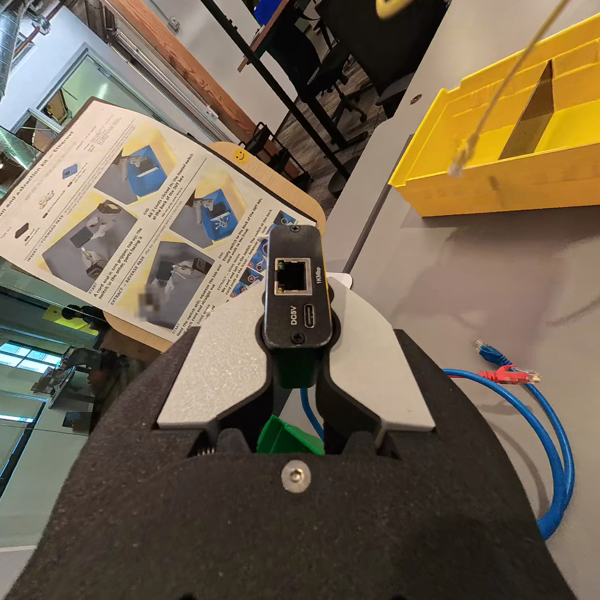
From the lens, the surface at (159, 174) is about 378 mm away.
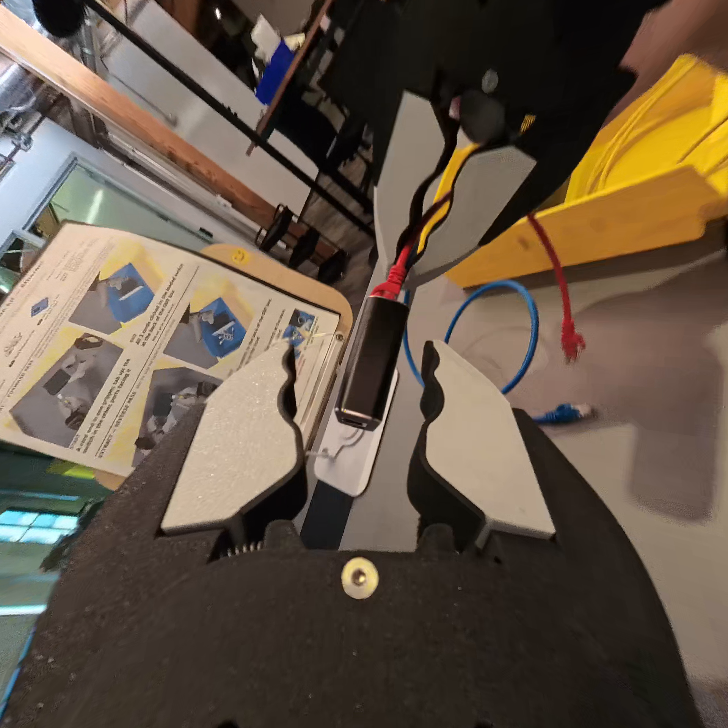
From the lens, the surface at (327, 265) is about 2930 mm away.
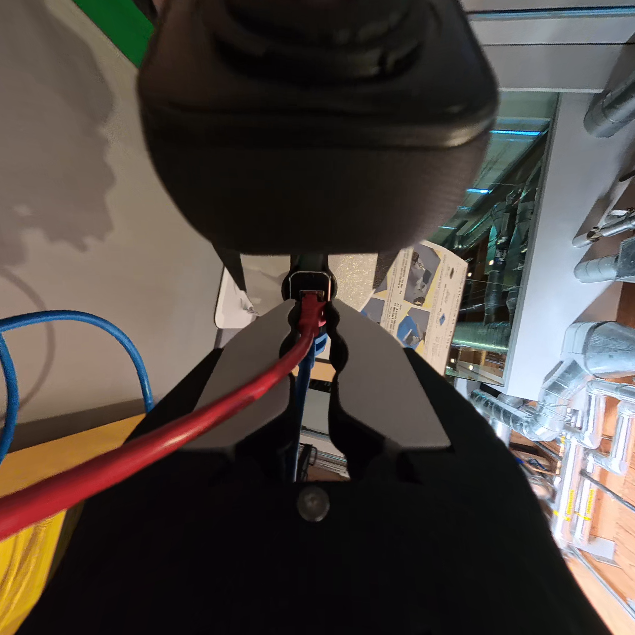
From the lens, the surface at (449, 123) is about 37 mm away.
